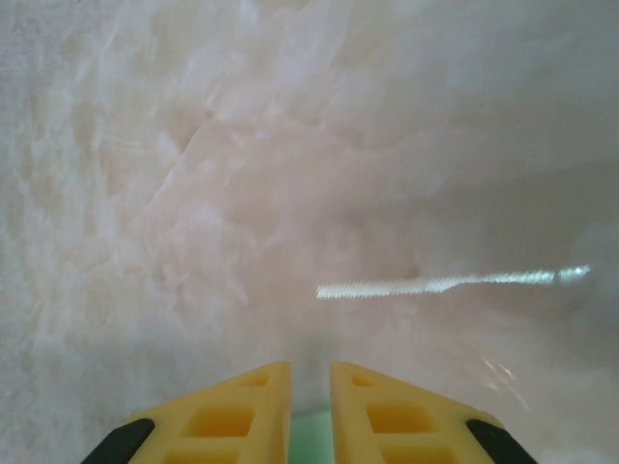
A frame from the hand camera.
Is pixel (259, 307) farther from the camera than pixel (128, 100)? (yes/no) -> No.
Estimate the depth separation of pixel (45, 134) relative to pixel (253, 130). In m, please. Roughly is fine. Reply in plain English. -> Pixel (45, 134) is farther by 0.15 m.
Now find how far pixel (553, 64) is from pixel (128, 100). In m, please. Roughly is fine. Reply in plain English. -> Around 0.24 m, point to point.
